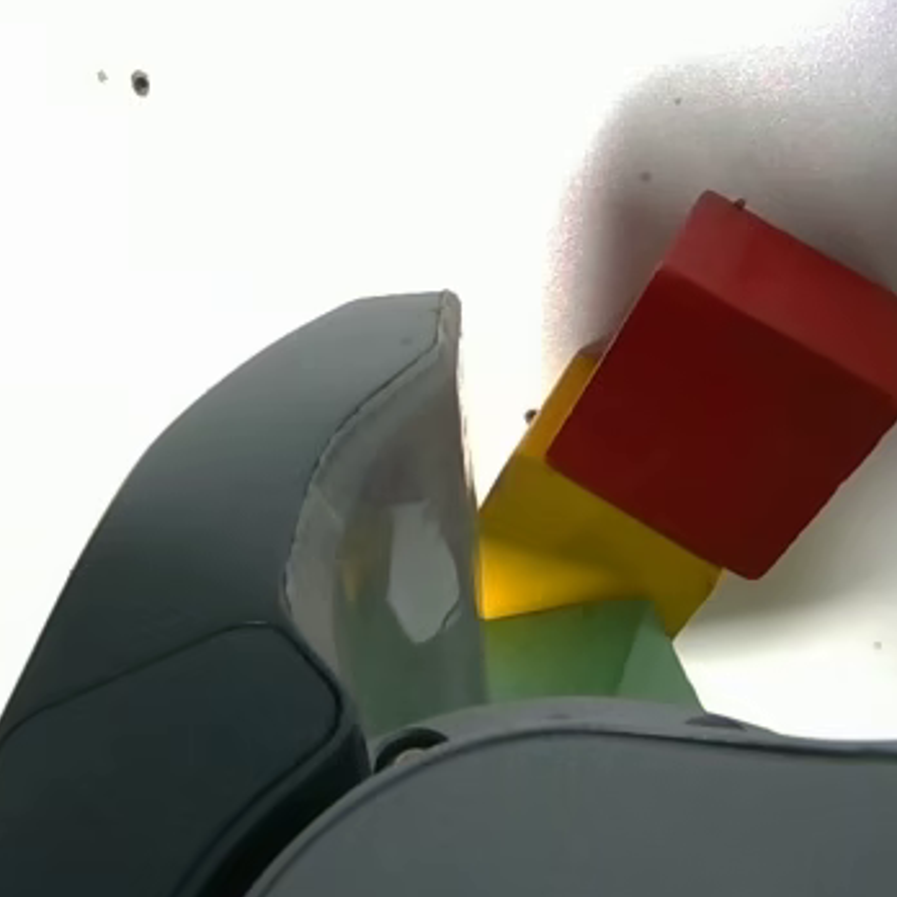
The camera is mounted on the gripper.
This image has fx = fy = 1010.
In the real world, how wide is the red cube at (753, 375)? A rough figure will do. 4 centimetres.
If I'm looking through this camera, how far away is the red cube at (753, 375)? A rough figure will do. 14 centimetres.
